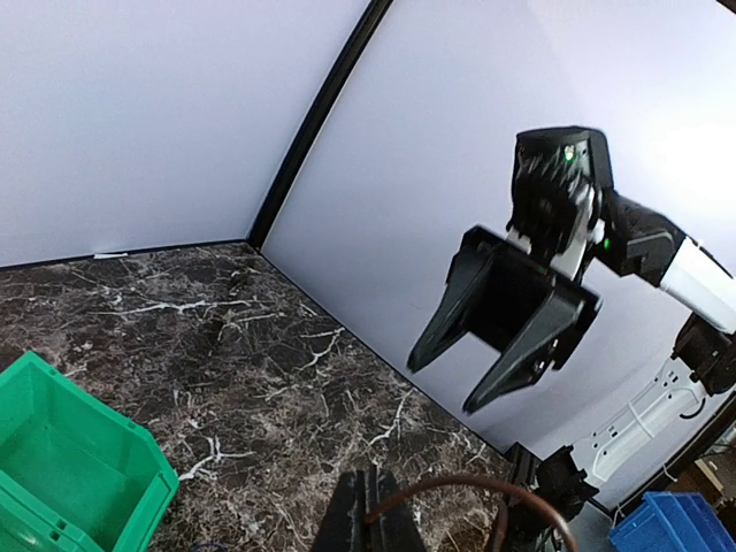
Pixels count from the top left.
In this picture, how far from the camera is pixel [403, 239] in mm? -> Pixel [403, 239] is at a depth of 756 mm.
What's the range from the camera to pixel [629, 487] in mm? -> From the lens, pixel [629, 487] is about 584 mm away.
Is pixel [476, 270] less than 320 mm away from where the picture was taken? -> Yes.
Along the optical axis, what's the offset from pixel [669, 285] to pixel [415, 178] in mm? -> From the camera, pixel [415, 178] is more distant than pixel [669, 285] by 454 mm.
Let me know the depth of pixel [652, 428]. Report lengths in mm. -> The camera is separated from pixel [652, 428] by 369 mm.
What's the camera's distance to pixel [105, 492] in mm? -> Pixel [105, 492] sits 272 mm from the camera.
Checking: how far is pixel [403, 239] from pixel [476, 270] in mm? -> In the real scene, pixel [403, 239] and pixel [476, 270] are separated by 537 mm, point to point.
